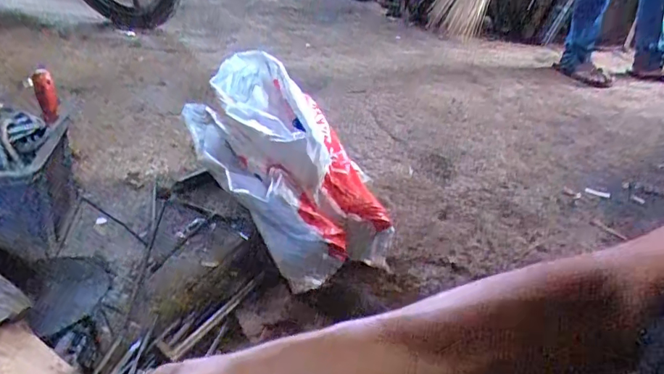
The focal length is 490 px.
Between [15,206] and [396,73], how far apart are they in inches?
69.21

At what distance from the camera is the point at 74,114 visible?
1.267 m

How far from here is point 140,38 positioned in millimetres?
1815

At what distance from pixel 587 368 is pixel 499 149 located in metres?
1.007

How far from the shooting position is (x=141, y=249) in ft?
2.666

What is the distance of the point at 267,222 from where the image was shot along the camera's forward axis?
2.328 feet

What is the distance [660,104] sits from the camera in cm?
166.0

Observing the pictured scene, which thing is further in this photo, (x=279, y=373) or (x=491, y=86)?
(x=491, y=86)

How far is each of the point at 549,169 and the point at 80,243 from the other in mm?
1036

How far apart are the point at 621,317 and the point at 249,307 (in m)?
0.508

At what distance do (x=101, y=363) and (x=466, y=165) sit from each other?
862 mm

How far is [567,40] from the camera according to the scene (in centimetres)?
191.9

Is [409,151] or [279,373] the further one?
[409,151]

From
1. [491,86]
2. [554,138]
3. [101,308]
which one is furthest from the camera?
[491,86]

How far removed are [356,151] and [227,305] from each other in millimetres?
612

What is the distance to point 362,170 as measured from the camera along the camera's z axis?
1.124m

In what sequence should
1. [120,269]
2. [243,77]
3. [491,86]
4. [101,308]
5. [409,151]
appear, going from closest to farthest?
1. [101,308]
2. [120,269]
3. [243,77]
4. [409,151]
5. [491,86]

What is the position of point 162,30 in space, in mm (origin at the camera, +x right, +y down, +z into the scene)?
(-682, -629, 1958)

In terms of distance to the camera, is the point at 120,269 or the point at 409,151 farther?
the point at 409,151

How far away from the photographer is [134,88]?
4.976 ft

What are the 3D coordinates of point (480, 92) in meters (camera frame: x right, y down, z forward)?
(0.490, -0.311, 1.599)

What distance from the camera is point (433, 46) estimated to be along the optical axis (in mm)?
2155

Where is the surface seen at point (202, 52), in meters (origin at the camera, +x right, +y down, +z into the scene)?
(-0.517, -0.537, 1.941)
